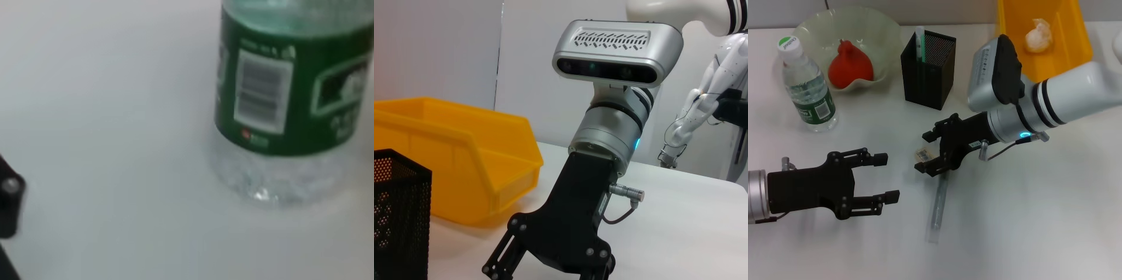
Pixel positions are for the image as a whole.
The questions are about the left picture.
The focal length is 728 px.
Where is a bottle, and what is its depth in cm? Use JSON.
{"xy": [298, 76], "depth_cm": 27.0}
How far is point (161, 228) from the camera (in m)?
0.310
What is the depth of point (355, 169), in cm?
33.2
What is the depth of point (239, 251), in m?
0.298
